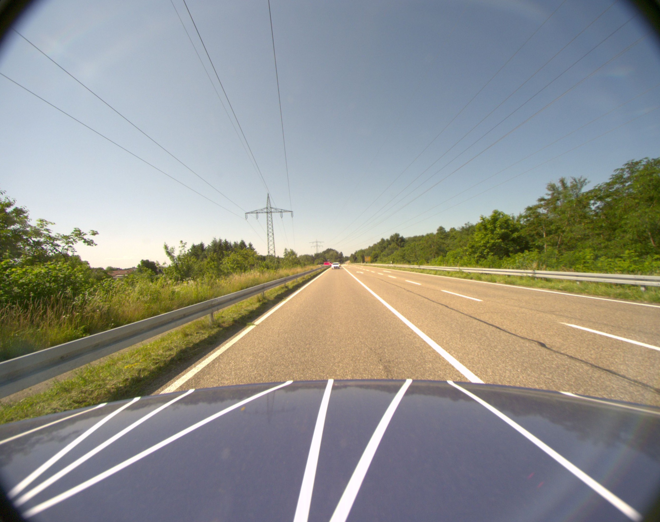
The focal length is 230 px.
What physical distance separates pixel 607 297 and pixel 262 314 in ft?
38.8

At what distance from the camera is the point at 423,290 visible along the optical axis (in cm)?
1211

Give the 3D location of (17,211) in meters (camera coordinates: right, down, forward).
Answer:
(-15.54, -2.58, 11.47)

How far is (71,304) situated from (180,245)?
60.7ft

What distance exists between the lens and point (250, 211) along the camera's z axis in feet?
238

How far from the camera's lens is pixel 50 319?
19.0ft

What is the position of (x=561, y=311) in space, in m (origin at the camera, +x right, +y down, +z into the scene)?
(6.71, 1.38, 6.76)

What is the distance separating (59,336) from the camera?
5.39 meters

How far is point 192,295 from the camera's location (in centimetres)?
1092

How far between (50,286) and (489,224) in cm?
2964

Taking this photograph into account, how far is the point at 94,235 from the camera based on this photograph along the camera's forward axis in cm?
1083

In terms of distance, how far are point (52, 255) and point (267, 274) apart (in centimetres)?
1316

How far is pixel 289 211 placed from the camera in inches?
2930

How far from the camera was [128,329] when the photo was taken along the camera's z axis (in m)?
7.05

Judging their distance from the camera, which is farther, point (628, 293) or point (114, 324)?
point (628, 293)

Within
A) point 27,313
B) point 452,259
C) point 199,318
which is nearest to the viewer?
point 199,318

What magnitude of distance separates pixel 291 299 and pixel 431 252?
114 feet

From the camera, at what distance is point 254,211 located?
72.6 m

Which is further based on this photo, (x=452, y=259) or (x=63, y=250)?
(x=452, y=259)

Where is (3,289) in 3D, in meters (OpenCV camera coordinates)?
(-8.17, 0.64, 5.77)

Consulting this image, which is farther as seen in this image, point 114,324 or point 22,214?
point 22,214

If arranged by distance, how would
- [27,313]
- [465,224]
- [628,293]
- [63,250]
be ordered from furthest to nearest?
1. [465,224]
2. [63,250]
3. [628,293]
4. [27,313]

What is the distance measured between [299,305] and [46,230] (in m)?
13.5
